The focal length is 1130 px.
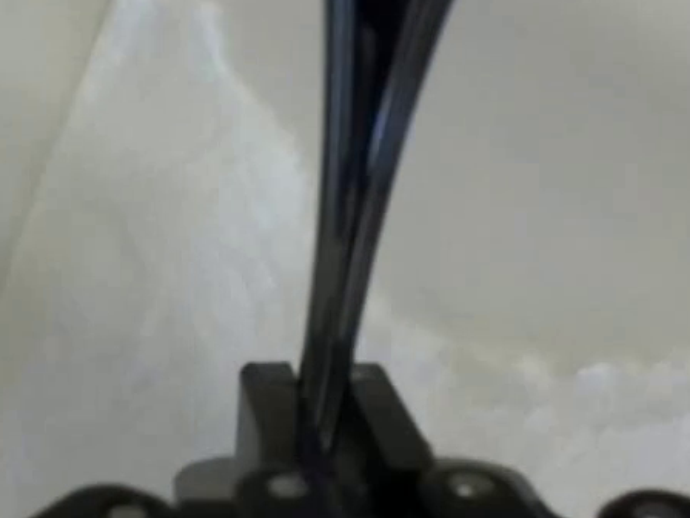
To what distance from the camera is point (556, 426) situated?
0.222 m

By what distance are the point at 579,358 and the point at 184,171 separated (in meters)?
0.087

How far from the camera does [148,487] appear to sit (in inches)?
9.44

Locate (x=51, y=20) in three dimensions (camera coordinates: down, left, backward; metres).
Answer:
(-0.054, 0.066, -0.250)

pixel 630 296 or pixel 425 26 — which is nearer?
pixel 425 26

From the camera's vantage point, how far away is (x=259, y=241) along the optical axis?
23.6cm

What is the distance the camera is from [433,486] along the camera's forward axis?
0.436 feet

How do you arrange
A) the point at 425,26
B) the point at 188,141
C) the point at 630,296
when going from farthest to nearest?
the point at 188,141, the point at 630,296, the point at 425,26

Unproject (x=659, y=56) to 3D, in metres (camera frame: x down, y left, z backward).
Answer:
(-0.036, -0.054, -0.221)

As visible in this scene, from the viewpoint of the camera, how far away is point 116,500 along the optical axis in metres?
0.119

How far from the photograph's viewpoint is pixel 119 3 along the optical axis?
0.809 feet

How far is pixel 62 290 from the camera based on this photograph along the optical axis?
9.71 inches

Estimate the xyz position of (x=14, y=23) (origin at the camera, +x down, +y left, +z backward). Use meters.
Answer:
(-0.054, 0.075, -0.252)

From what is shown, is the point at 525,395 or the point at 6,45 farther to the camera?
the point at 6,45

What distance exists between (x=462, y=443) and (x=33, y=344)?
0.096 m

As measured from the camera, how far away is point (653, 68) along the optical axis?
222 millimetres

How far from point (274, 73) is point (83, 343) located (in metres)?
0.071

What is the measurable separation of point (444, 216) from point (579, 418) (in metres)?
0.045

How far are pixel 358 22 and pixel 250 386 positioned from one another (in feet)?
0.177

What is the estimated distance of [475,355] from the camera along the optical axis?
0.226 m

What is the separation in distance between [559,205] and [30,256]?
0.112 metres

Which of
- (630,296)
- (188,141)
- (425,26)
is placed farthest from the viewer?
(188,141)
